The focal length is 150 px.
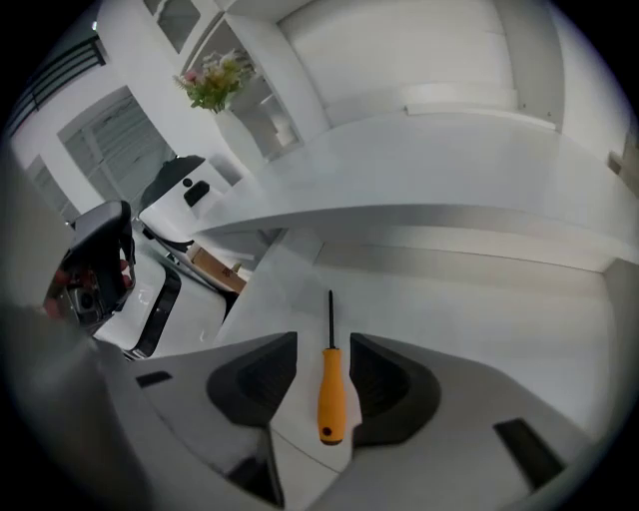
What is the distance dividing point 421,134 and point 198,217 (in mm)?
980

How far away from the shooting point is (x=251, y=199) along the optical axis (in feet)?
0.756

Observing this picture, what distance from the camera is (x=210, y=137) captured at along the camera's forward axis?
70.0 cm

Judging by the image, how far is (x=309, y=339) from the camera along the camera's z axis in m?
0.179

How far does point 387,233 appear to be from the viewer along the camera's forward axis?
0.653ft

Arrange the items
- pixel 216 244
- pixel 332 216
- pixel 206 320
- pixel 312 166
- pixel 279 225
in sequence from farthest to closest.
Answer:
1. pixel 206 320
2. pixel 216 244
3. pixel 312 166
4. pixel 279 225
5. pixel 332 216

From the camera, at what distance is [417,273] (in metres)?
0.171

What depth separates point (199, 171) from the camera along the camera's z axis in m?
0.649

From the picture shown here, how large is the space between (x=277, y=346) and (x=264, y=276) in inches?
4.45

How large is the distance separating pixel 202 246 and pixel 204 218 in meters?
0.098

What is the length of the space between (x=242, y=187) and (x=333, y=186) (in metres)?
0.359

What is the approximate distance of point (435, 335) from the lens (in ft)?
0.403

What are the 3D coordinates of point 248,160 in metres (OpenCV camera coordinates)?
(-0.228, -0.303, 0.388)

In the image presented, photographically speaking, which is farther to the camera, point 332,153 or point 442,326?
point 332,153

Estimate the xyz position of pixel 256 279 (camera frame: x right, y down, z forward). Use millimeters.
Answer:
(-78, 25, 168)

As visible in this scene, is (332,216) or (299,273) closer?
(332,216)

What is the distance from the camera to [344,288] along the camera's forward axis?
0.203m

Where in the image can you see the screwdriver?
[331, 394]
